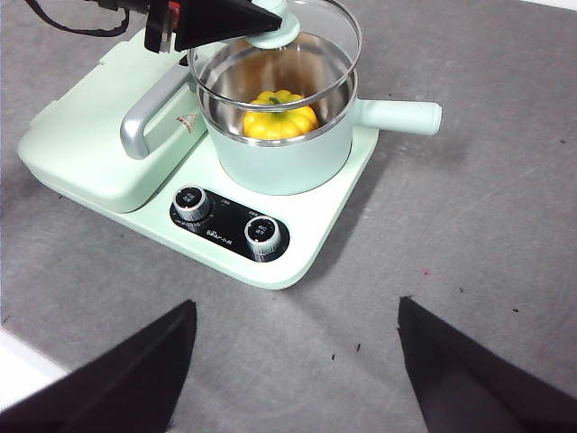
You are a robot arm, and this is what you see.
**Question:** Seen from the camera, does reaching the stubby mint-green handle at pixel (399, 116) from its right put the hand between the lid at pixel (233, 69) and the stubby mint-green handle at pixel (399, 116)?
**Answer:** no

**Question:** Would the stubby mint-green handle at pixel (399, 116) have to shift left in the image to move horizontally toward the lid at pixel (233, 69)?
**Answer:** yes

